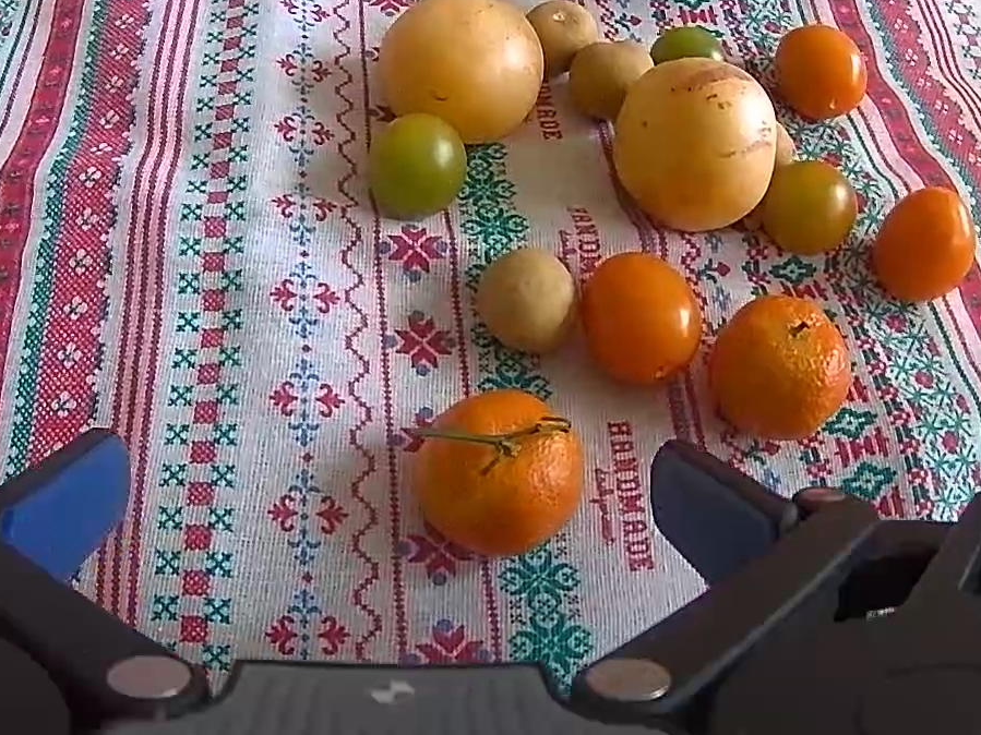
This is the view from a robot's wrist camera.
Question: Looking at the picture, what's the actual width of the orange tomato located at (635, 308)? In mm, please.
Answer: Looks like 30 millimeters.

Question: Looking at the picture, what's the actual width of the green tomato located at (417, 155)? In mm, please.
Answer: Looks like 27 millimeters.

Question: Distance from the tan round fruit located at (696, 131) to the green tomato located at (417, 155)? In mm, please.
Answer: They're about 76 millimeters apart.

